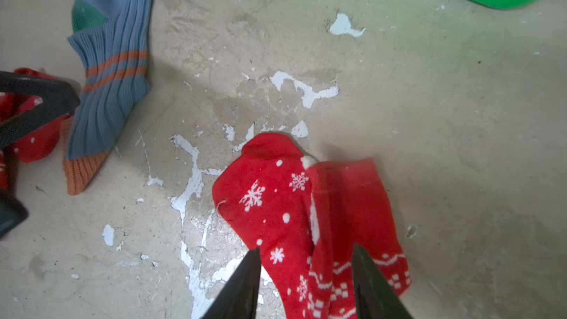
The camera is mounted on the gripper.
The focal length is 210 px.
Reading the image from its left edge, does the blue sock at 112,82 come later than the red sock at 280,201? Answer in JSON.

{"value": "no"}

Poking the blue sock at 112,82 so it moves away from the image's vertical centre line: right or left side? Answer in JSON.

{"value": "right"}

